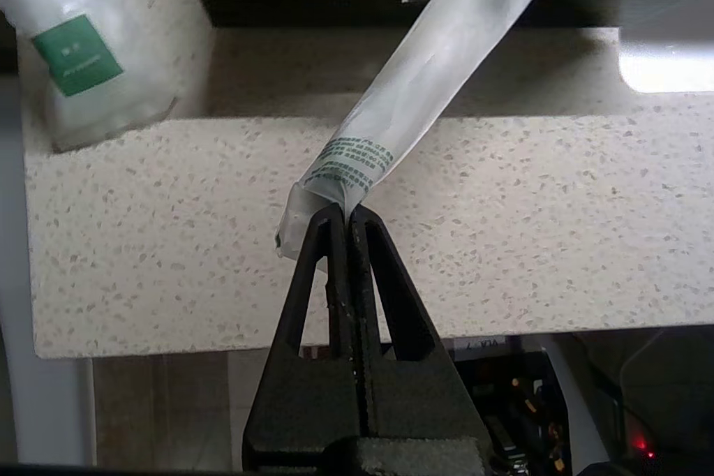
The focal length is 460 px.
From the camera's viewpoint, the closer of the green label and the long white plastic packet is the long white plastic packet.
The green label is approximately 3 cm in width.
